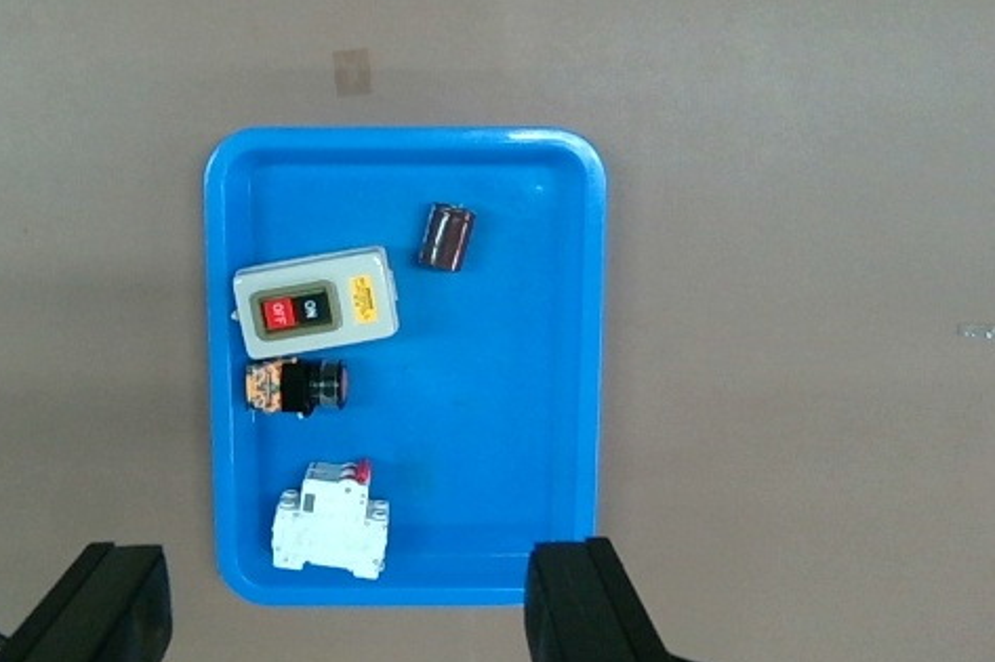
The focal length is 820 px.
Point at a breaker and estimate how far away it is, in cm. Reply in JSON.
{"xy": [333, 522], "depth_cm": 55.5}
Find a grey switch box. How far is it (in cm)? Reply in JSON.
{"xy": [316, 303], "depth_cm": 51.4}
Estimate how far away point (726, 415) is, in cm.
58.1
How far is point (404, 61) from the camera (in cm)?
54.9
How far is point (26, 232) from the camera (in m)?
0.568
